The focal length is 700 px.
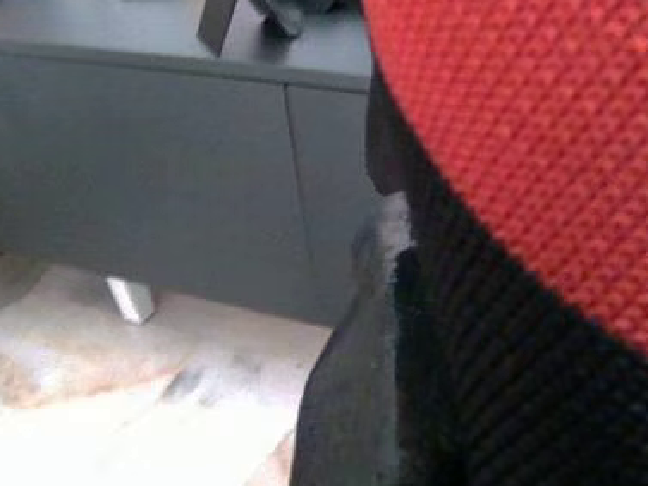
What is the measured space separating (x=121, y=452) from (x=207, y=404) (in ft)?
0.412

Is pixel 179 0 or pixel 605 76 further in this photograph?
pixel 179 0

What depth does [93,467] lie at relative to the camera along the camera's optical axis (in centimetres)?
93.5

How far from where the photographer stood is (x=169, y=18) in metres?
0.678

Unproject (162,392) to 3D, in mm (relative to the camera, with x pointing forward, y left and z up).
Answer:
(1014, 230, -214)

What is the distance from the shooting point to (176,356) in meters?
1.059

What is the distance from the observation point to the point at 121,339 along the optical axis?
3.624 feet

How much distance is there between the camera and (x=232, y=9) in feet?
1.954

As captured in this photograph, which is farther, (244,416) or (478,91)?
(244,416)

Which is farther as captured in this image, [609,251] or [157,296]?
[157,296]

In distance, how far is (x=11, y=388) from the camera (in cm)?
105.8

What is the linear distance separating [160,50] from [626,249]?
0.615m

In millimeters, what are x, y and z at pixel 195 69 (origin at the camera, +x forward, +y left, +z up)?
(615, 112, 152)

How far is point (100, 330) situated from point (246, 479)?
38.3cm

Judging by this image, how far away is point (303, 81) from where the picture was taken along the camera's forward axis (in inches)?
22.75

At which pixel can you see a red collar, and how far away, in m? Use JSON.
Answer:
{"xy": [576, 88], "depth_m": 0.050}

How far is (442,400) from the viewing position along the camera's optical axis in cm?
6.1

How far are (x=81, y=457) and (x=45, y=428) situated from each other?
8.3 centimetres
